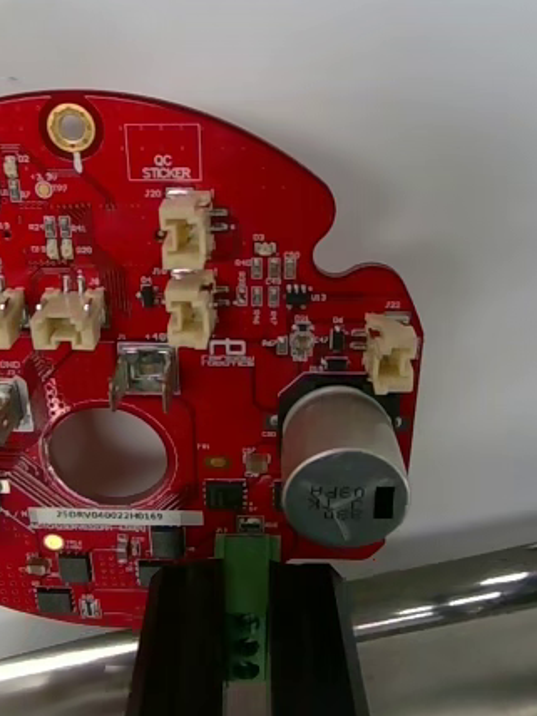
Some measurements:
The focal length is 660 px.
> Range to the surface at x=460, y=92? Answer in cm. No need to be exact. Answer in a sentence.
Measured from the camera, the surface at x=460, y=92 is 10 centimetres away.
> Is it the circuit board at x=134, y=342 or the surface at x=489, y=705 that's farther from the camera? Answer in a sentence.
For the circuit board at x=134, y=342 versus the surface at x=489, y=705, the deeper object is the surface at x=489, y=705.
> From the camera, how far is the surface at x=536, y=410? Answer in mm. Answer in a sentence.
The surface at x=536, y=410 sits 137 millimetres from the camera.
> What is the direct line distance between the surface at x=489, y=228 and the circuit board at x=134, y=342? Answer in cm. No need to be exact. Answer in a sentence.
The surface at x=489, y=228 and the circuit board at x=134, y=342 are 7 centimetres apart.
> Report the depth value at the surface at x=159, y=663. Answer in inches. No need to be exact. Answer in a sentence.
Seen from the camera, the surface at x=159, y=663 lies at a depth of 4 inches.
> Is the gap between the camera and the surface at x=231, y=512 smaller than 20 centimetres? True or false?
True
